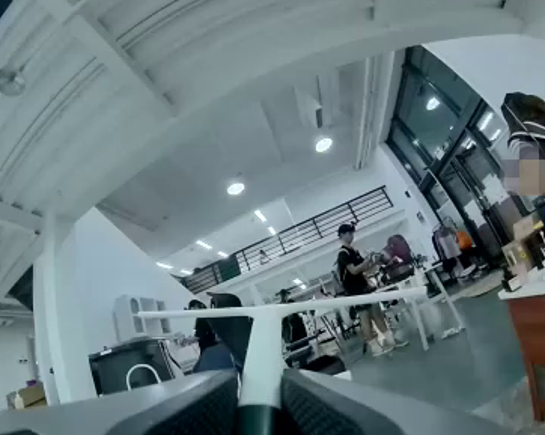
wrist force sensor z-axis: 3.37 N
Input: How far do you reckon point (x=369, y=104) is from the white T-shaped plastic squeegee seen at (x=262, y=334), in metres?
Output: Somewhere around 6.1 m.
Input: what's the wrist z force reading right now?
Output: 3.37 N
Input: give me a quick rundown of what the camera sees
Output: A tilted wide-angle view of a bright, high-ceilinged workspace with a railed upper level, people around tables, and a white T-shaped object held upright in the gripper in front.
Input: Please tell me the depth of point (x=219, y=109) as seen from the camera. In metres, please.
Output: The depth is 1.7 m.
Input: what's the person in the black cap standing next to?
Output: a white table
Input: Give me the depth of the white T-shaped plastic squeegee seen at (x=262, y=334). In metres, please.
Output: Maybe 0.1 m.
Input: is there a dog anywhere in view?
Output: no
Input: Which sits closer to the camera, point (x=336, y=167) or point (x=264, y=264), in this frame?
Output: Point (x=264, y=264).
